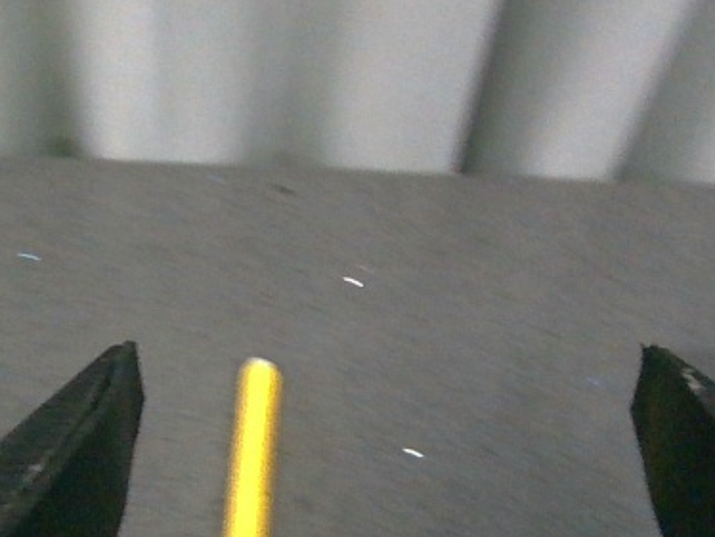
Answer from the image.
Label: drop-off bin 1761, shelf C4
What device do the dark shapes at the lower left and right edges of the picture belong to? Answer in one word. Gripper
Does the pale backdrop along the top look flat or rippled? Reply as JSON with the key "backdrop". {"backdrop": "rippled"}
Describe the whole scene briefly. A yellow stick-like object with a rounded end is on a dark grey surface, with a few tiny pale specks scattered around it. A pale, rippled backdrop runs along the top, and two dark fingers come in from the sides. The picture is rather blurry.
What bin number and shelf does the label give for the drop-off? Bin 1761, shelf C4
Find the depth of the yellow pen @ (251, 520). 13.3 in
Is point (58, 494) less than 1.8 in away from where the picture was taken? No
